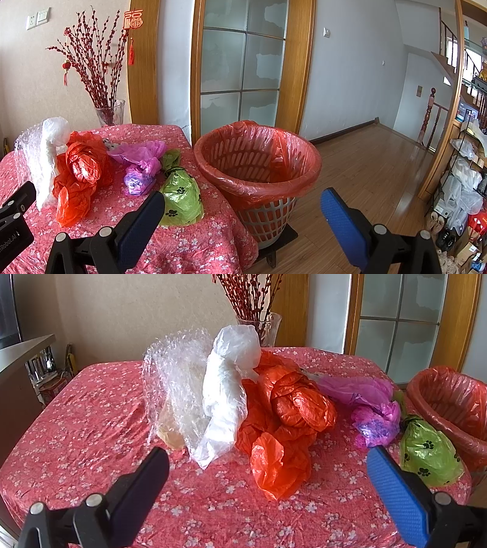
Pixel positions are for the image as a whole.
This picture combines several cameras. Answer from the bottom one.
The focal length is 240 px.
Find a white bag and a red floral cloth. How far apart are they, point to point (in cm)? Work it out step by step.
White bag: pixel (228, 386), depth ≈ 27.2 cm
Red floral cloth: pixel (76, 440), depth ≈ 25.8 cm
Offset in the image plane ≈ 24.7 cm
Depth offset = 27.2 − 25.8 = 1.4 cm
Distance = √(offset in the image plane² + depth offset²) = √(24.7² + 1.4²) = 24.7 cm
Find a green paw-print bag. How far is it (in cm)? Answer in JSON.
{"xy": [426, 452], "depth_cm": 25.0}
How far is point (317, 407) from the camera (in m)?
0.27
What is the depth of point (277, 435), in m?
0.26
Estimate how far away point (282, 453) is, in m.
0.24
